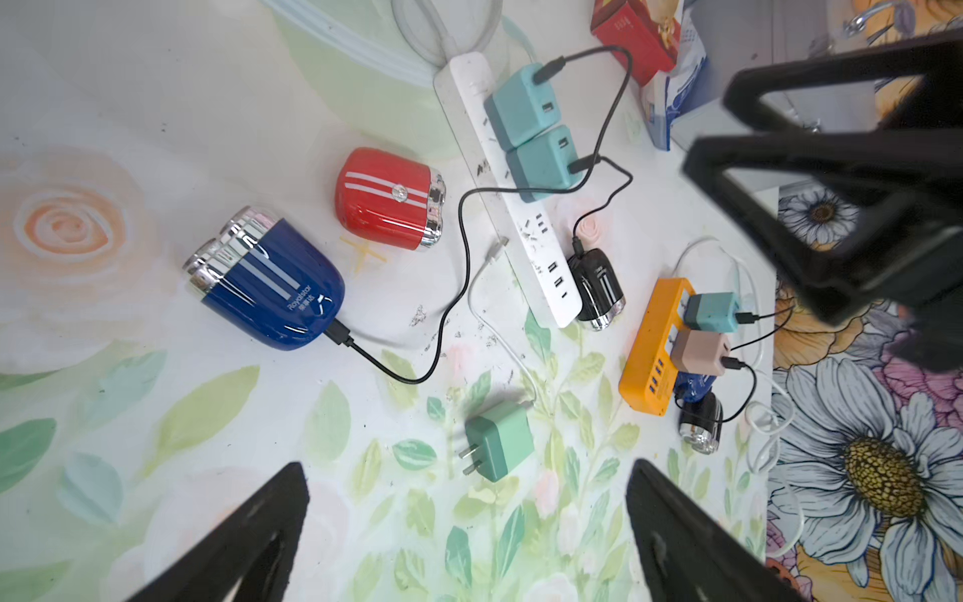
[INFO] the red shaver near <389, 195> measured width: 66 millimeters
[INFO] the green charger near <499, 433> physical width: 52 millimeters
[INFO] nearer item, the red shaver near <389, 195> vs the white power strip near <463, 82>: The red shaver
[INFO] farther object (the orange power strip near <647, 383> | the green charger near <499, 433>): The orange power strip
